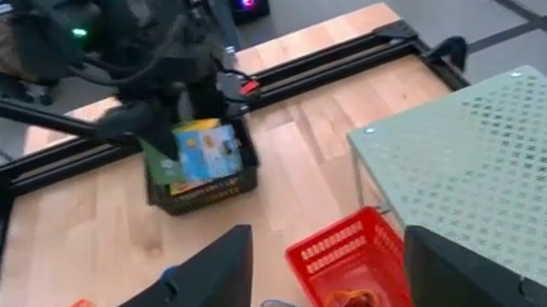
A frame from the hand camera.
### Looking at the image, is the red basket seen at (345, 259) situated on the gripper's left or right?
Right.

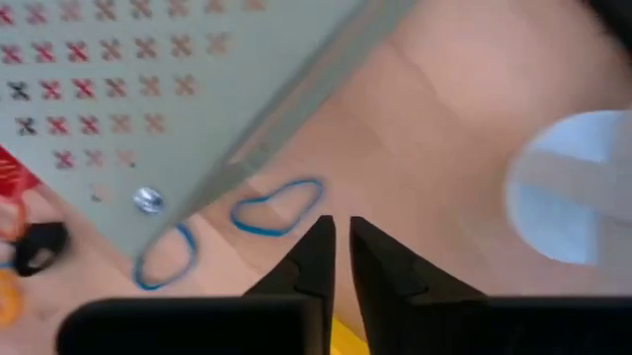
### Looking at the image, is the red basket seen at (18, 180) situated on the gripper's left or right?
Left.

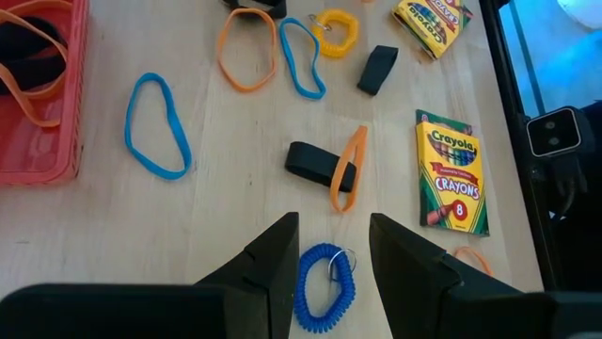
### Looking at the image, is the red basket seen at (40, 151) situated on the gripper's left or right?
Left.

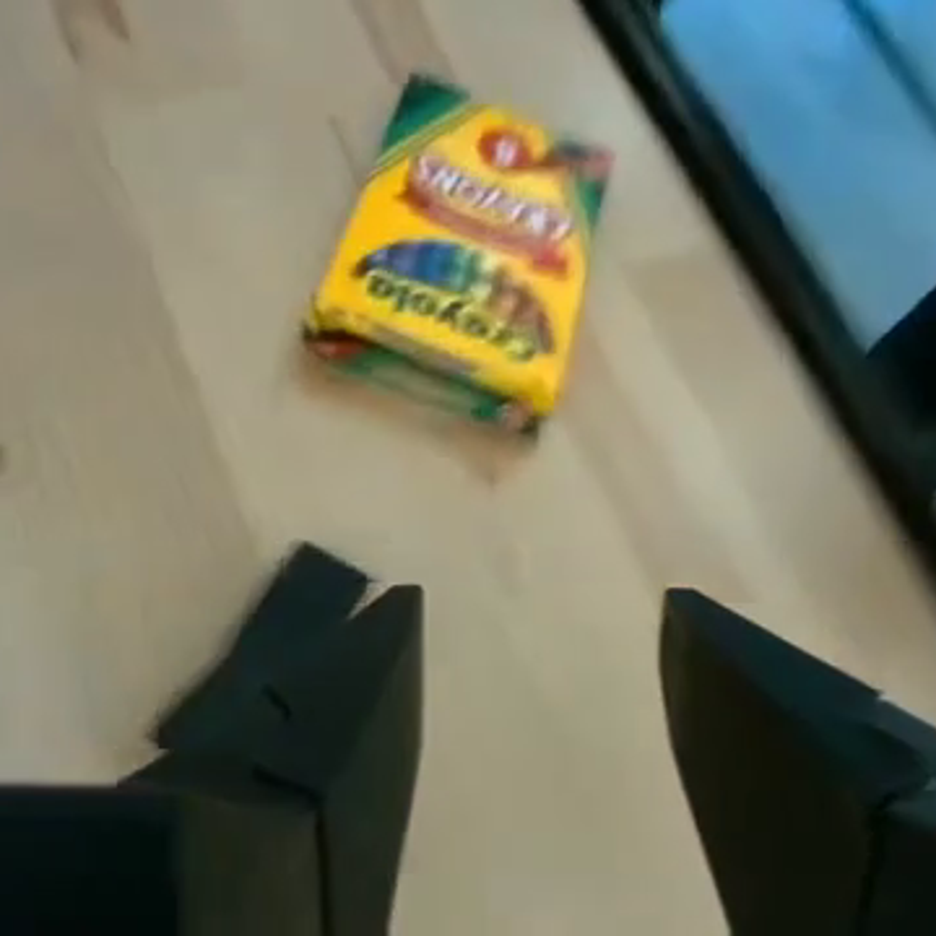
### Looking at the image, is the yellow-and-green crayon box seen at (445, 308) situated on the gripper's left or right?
Left.

